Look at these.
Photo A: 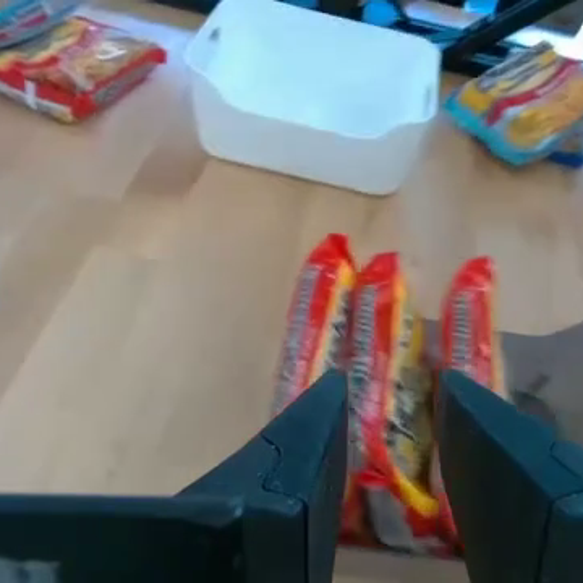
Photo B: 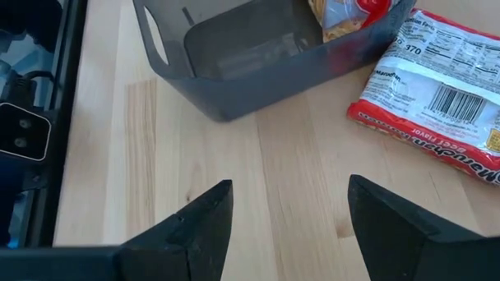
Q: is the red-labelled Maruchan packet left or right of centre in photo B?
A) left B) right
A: B
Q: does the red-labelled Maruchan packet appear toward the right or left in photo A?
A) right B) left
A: A
